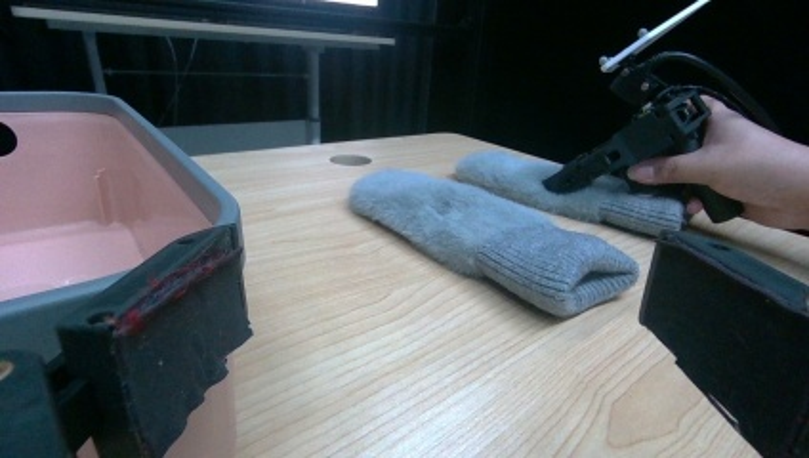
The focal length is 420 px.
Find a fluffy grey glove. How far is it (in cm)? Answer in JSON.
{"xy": [489, 237], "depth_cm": 26.4}
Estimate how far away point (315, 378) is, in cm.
17.7
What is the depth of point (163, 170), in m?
0.19
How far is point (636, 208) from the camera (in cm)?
34.4
